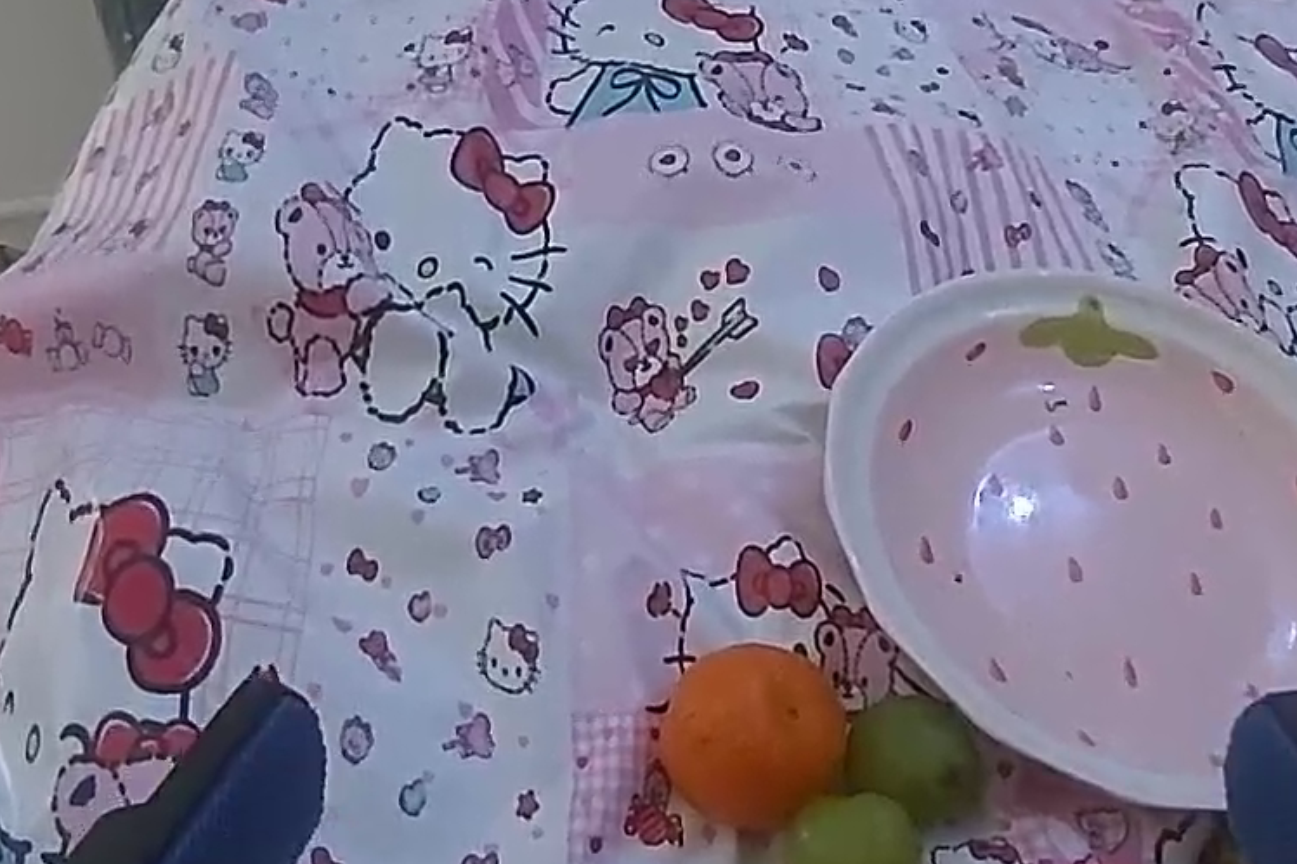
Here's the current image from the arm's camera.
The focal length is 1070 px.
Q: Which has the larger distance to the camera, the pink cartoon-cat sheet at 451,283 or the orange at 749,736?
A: Looks like the pink cartoon-cat sheet.
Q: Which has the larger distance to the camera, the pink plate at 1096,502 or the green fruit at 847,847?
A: Looks like the pink plate.
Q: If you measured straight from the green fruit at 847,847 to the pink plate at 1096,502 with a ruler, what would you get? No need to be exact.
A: I'd say 6 inches.
